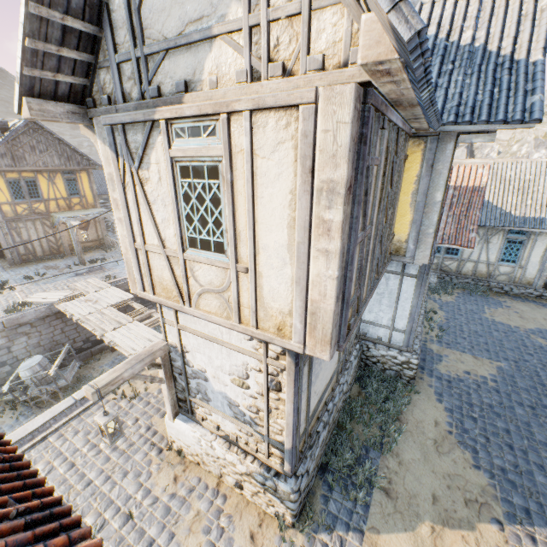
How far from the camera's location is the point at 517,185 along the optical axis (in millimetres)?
13664

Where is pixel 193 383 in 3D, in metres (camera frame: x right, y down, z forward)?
(-1.66, 2.28, 5.69)

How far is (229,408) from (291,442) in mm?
1356

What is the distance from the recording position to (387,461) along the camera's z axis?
629 centimetres

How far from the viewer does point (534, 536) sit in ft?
16.5

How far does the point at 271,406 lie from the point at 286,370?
38.8 inches

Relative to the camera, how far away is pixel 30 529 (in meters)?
2.52

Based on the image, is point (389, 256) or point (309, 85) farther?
point (389, 256)

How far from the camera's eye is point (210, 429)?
231 inches

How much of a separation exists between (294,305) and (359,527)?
4.89 meters

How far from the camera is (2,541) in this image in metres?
2.26

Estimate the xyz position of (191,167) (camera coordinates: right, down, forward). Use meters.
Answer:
(-1.08, -1.39, 3.59)

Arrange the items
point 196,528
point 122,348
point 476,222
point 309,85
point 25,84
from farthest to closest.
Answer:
point 476,222, point 122,348, point 196,528, point 25,84, point 309,85

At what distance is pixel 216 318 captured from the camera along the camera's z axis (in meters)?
4.25

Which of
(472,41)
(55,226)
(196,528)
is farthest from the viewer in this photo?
(55,226)

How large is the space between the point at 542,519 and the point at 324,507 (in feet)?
13.7

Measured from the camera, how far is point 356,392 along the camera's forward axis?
26.7 ft

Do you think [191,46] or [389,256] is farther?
[389,256]

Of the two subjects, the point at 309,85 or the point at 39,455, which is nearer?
the point at 309,85

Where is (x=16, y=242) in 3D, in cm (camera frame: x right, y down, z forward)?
(-1693, -206, 1803)

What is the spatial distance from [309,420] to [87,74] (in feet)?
22.5

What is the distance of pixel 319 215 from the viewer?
9.62 feet

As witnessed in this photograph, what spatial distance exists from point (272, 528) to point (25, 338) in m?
13.8
